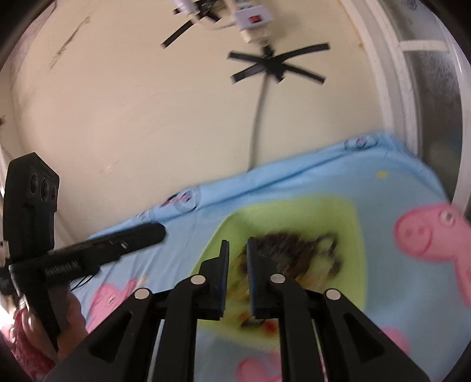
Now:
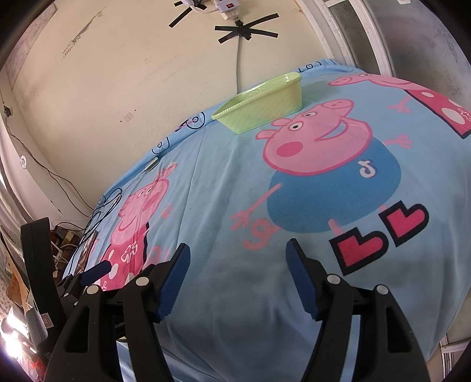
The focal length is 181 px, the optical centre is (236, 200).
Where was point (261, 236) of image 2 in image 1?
out of view
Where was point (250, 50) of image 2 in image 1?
[279, 100]
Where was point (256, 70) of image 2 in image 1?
[283, 134]
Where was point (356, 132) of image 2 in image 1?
out of view
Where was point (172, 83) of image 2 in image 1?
[161, 138]
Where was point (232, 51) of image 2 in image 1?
[251, 98]
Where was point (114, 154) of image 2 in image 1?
[98, 204]
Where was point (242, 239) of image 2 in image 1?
out of view
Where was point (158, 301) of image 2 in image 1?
on the gripper
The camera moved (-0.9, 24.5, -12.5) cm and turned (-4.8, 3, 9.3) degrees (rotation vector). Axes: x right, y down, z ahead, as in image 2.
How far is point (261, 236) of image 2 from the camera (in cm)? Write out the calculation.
Match in image 1: out of view, so can't triangulate
Depth by eye ~ 13.9 cm
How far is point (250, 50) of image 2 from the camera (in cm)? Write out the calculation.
Match in image 1: (279, 100)
Lens distortion: too large to triangulate
Depth by eye ~ 43.8 cm
